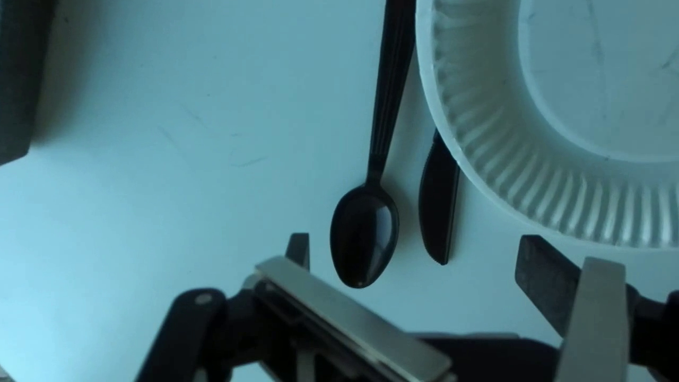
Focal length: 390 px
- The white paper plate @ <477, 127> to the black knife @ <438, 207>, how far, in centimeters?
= 4.9
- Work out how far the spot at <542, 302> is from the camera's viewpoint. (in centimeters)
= 14.2
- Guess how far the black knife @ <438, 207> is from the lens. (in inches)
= 8.1
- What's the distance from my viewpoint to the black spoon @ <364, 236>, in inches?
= 8.2
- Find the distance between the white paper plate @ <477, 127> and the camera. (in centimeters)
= 17.4
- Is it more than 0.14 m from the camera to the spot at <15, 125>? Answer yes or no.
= Yes
